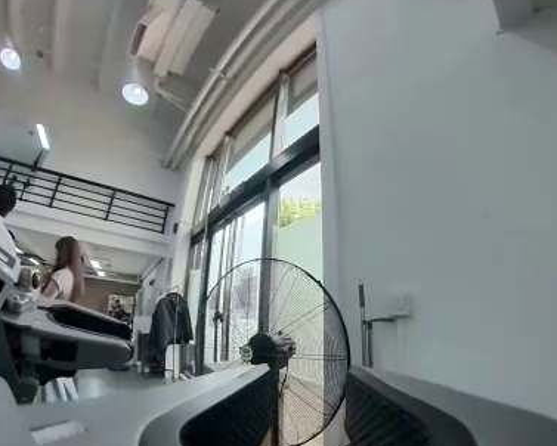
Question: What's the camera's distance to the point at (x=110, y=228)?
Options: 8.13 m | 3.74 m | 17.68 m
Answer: 3.74 m

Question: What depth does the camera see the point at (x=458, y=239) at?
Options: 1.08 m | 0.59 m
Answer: 0.59 m

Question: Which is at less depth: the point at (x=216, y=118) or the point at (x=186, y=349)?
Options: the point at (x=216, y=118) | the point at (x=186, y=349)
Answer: the point at (x=186, y=349)

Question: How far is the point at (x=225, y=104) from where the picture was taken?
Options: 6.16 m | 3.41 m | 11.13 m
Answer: 3.41 m

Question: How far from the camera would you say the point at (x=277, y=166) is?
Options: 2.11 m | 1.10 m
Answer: 2.11 m

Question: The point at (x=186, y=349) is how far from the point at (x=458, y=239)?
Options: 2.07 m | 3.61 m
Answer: 3.61 m

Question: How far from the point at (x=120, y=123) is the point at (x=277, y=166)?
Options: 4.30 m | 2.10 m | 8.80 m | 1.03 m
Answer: 4.30 m

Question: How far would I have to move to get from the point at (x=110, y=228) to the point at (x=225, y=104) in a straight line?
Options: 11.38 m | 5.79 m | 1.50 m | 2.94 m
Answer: 2.94 m

